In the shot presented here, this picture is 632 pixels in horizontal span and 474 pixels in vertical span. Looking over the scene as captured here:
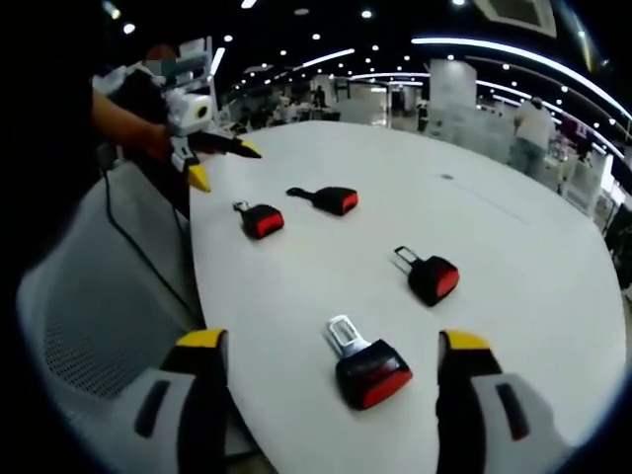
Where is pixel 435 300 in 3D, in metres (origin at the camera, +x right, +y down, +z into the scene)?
(0.118, 0.061, 0.188)

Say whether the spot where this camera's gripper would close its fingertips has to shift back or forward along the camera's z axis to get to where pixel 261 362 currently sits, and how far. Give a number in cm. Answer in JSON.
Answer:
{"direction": "forward", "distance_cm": 3.6}

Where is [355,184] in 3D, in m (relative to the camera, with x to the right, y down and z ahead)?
(0.075, -0.129, 0.448)

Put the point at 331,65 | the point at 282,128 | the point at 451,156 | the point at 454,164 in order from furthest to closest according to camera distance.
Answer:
the point at 331,65
the point at 282,128
the point at 451,156
the point at 454,164

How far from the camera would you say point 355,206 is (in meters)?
0.36

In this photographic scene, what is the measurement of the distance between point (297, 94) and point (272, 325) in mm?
6327

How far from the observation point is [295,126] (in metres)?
1.43

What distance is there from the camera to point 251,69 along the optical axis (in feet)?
13.33

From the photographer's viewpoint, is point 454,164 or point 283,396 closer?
point 283,396

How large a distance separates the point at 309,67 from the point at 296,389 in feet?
21.39

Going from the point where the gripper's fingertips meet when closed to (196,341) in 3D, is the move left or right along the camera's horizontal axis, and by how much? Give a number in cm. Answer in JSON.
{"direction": "left", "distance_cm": 6.8}

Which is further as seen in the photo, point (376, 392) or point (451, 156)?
point (451, 156)

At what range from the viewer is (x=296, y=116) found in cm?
490.1

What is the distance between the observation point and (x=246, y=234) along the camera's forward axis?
1.058 ft

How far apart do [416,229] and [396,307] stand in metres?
0.15

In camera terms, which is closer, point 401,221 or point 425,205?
point 401,221

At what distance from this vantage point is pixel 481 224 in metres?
0.31

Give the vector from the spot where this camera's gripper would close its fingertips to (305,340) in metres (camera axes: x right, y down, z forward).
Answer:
(-0.019, 0.030, 0.055)

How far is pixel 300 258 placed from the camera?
270mm

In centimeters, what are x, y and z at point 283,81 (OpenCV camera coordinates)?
(-107.7, -454.4, 455.3)

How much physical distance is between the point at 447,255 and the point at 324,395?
235mm

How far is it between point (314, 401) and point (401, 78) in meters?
6.11

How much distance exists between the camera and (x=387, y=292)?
0.714ft

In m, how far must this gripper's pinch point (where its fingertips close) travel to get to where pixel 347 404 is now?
0.07

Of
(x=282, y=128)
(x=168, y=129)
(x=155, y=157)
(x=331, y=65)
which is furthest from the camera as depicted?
(x=331, y=65)

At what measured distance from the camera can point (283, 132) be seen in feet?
3.89

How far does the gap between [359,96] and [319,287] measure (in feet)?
19.93
